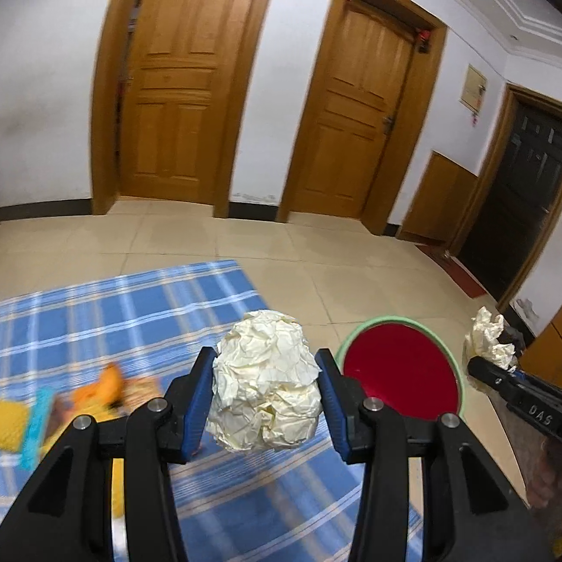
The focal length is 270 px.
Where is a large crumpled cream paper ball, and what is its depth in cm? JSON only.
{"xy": [266, 381], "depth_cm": 8.7}
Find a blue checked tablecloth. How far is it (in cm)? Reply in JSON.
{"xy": [98, 311], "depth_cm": 31.1}
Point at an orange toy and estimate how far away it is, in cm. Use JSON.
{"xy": [107, 384], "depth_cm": 19.8}
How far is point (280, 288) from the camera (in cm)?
133.2
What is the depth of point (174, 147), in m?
1.63
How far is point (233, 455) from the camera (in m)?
0.21
